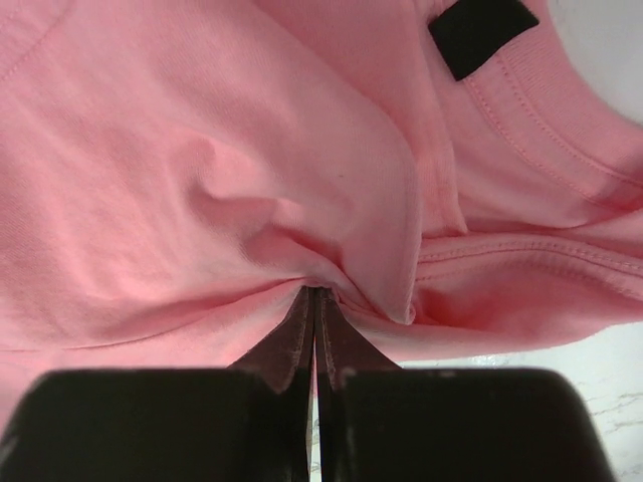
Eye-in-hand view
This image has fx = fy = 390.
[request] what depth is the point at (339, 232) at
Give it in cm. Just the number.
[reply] 12.9
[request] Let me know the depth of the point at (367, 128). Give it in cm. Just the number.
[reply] 10.9
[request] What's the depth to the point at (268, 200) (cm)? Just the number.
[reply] 12.1
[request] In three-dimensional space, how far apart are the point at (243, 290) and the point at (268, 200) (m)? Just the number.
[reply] 0.038
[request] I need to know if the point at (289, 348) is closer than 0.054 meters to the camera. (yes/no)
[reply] no
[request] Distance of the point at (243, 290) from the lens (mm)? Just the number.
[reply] 142
